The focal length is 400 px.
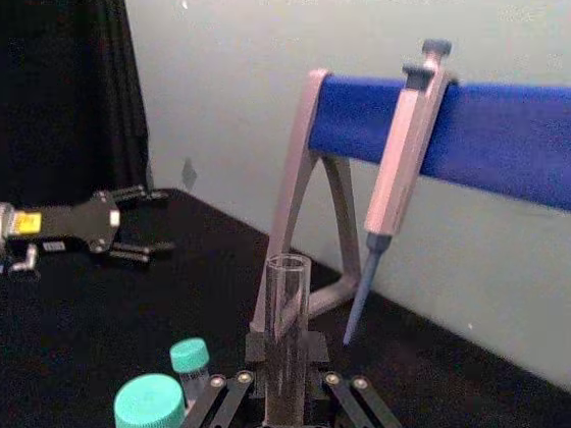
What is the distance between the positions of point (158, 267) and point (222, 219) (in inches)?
7.88

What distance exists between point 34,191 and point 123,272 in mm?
518

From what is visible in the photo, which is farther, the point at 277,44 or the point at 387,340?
the point at 277,44

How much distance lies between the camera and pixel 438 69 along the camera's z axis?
0.270 meters

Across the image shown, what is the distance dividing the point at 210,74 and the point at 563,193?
0.607 metres

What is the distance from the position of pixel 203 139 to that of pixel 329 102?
468 millimetres

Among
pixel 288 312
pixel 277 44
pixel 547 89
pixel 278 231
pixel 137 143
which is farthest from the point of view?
pixel 137 143

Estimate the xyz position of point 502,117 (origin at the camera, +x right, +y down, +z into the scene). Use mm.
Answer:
(137, -61, 260)

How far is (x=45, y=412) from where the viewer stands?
1.096 feet

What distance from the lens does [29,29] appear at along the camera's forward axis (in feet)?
2.671

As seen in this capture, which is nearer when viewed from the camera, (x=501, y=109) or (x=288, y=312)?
(x=288, y=312)

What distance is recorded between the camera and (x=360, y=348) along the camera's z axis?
1.394 ft

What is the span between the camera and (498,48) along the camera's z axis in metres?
0.361

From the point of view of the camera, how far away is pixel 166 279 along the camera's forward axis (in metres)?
0.548

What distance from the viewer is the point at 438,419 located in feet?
1.121

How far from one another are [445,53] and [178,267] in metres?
0.444

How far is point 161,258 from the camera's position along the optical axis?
1.246 feet

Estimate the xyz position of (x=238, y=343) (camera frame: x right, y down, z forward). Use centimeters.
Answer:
(-5.1, 13.9, 42.7)

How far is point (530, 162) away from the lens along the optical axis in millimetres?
247

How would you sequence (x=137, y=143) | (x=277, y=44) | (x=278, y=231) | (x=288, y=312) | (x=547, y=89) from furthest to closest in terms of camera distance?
(x=137, y=143)
(x=277, y=44)
(x=278, y=231)
(x=547, y=89)
(x=288, y=312)

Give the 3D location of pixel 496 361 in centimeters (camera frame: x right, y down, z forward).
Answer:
(21.1, 14.8, 40.8)

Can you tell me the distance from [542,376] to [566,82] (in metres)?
0.272

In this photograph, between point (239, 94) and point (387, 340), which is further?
point (239, 94)
